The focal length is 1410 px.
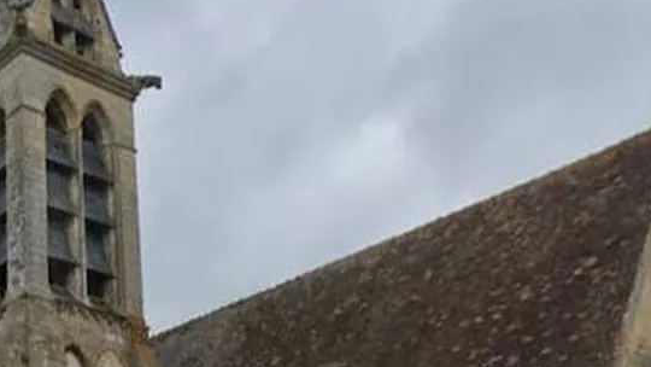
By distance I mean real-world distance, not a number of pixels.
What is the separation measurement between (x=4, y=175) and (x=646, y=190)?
14.3 meters

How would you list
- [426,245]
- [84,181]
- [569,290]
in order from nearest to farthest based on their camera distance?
1. [569,290]
2. [426,245]
3. [84,181]

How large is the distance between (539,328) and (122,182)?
41.5 ft

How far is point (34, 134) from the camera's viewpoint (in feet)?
96.7

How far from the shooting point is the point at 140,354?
94.7 ft

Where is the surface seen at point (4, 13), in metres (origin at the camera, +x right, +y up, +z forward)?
(-6.85, 3.60, 30.59)

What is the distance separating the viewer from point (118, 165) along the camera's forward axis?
31.0 m

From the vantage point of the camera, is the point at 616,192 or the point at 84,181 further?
the point at 84,181

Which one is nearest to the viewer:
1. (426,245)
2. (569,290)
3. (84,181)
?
(569,290)

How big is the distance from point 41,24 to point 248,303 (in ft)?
24.3

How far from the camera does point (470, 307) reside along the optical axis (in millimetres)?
22913

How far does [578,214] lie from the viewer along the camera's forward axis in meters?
22.8

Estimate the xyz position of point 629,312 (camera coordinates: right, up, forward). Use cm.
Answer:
(435, -183, 1998)

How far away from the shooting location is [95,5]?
32161 millimetres

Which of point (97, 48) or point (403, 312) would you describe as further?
point (97, 48)

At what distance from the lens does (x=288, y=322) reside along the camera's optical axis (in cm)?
2758

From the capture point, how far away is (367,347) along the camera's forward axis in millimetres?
24468

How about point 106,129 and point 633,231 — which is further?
point 106,129

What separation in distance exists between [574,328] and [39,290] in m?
12.0

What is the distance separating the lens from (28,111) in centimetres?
2951

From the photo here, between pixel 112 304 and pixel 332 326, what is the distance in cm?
570

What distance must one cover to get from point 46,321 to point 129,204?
13.5 feet

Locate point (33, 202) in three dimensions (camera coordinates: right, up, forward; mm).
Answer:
(-5912, -386, 28859)
